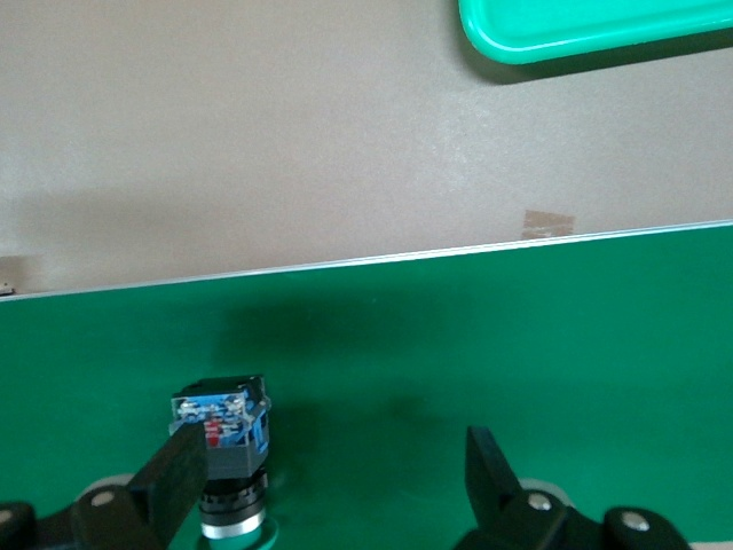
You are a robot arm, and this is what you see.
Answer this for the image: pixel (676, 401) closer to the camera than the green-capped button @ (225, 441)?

No

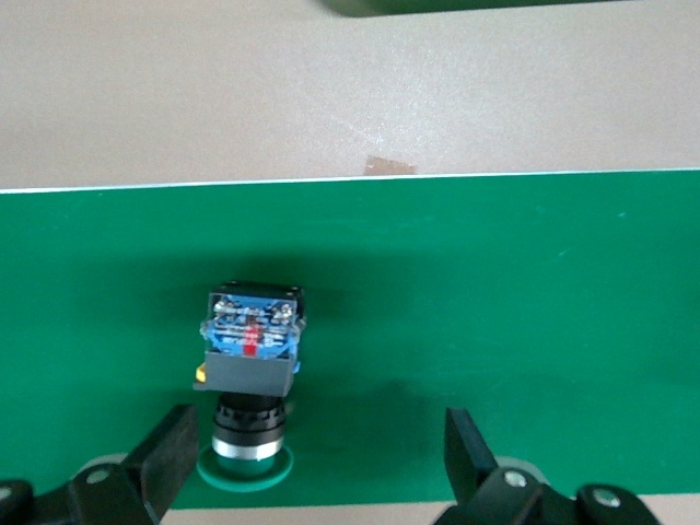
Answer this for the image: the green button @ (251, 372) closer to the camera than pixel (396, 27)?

Yes

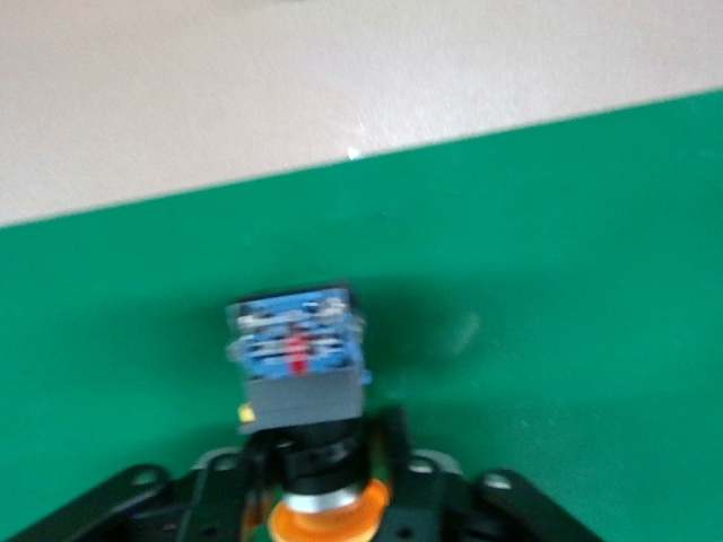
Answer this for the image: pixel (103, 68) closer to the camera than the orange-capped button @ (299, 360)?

No

